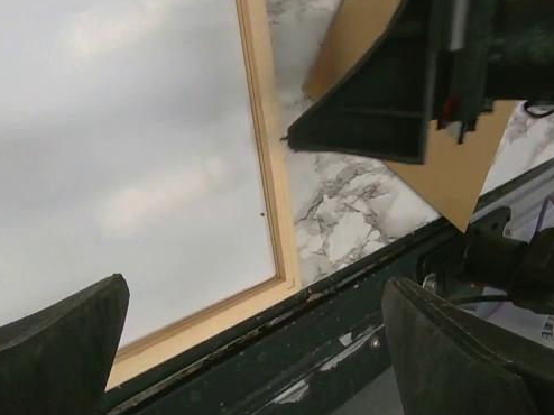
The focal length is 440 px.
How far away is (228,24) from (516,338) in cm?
27.0

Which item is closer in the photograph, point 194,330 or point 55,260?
point 55,260

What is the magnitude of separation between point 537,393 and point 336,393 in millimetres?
404

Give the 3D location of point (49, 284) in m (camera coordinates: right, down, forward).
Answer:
(-0.133, 0.045, 0.253)

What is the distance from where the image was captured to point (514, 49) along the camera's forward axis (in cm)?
22.3

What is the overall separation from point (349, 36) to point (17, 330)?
342mm

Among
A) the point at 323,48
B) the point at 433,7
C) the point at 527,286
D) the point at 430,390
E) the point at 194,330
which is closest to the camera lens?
the point at 430,390

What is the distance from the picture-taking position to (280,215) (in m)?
0.33

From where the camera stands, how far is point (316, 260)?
1.276ft

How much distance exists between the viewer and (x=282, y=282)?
345 millimetres

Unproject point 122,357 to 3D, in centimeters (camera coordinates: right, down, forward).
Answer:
(-10.1, 9.9, 28.2)

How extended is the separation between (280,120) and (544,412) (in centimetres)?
29.4

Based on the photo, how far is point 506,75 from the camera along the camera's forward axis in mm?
232

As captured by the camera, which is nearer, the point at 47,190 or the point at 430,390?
the point at 430,390

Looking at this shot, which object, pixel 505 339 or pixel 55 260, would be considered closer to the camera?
pixel 505 339

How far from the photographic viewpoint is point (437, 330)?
101 mm

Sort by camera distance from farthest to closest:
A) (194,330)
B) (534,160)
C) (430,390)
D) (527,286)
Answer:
(534,160) > (527,286) > (194,330) > (430,390)

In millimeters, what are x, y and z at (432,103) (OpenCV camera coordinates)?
(75, -50, 214)

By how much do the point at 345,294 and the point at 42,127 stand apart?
0.30 metres

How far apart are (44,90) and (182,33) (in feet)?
0.30

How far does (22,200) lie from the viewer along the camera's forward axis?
0.24 meters

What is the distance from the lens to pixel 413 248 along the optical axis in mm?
480

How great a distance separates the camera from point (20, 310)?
0.25 m
